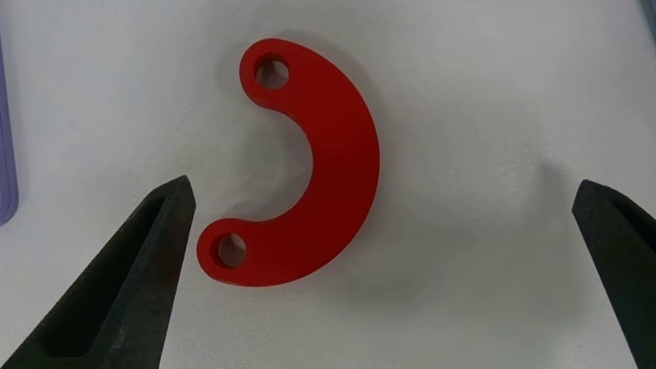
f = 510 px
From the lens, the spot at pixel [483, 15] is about 0.14m away.
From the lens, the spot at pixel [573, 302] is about 0.13m away.
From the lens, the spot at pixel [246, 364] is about 0.14m away.
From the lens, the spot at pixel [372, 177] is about 0.14m away.
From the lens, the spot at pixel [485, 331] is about 0.14m away.
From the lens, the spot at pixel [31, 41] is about 0.15m away.
